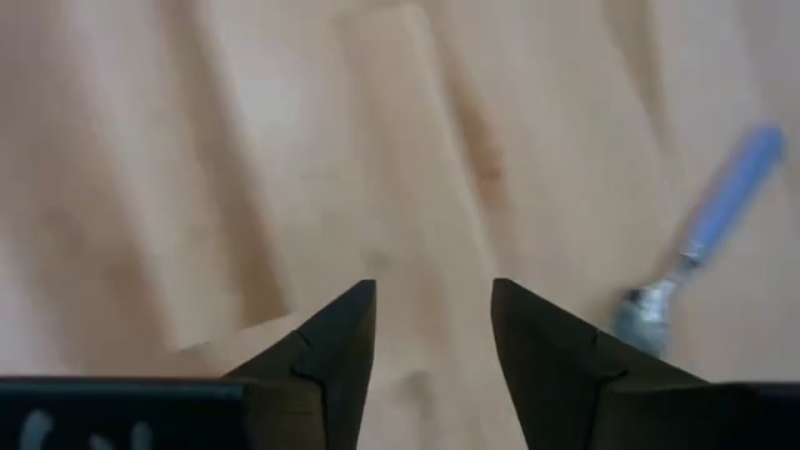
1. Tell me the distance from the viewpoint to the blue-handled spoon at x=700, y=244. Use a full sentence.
From where the picture was taken, the blue-handled spoon at x=700, y=244 is about 20.0 cm away.
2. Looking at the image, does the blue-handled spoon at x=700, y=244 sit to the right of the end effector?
yes
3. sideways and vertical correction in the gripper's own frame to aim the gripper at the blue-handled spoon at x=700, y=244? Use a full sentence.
The sideways and vertical offset from the gripper's axis to the blue-handled spoon at x=700, y=244 is 13.8 cm to the right and 2.0 cm down.
